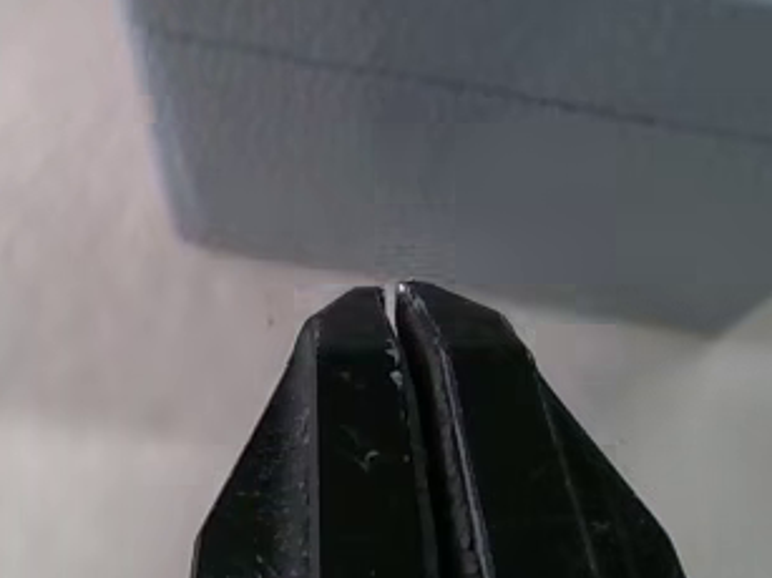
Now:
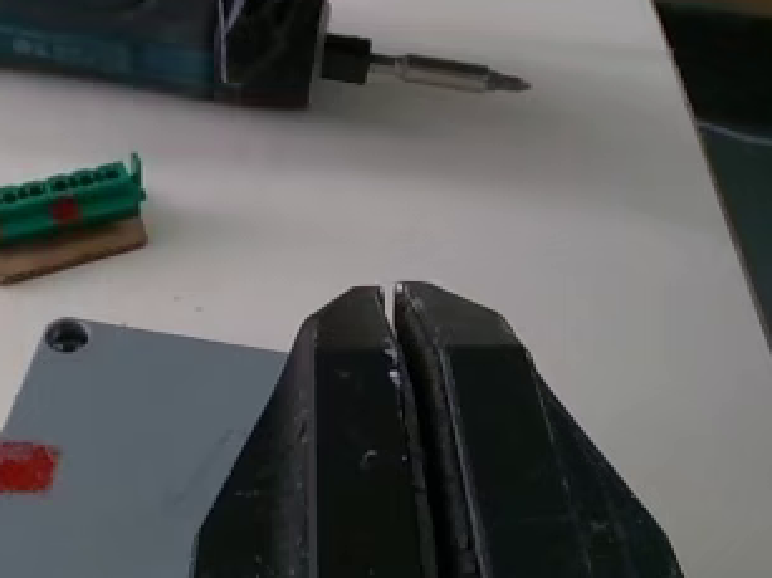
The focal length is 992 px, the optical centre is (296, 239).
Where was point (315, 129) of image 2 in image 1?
out of view
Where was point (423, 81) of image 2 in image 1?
out of view
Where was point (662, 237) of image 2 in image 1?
out of view
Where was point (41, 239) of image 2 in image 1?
out of view
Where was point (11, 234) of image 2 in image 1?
out of view
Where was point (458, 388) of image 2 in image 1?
on the gripper
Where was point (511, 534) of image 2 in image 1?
on the gripper
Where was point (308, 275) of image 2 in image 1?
out of view
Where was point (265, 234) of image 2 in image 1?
out of view
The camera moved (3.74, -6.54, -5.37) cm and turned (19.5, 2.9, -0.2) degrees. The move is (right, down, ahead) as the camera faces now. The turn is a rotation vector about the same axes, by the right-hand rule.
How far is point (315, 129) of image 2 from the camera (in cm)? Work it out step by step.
Same point in image 1: out of view, so can't triangulate
Depth ≈ 31.6 cm
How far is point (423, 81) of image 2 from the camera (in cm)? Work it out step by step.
Same point in image 1: out of view, so can't triangulate
Depth ≈ 33.5 cm
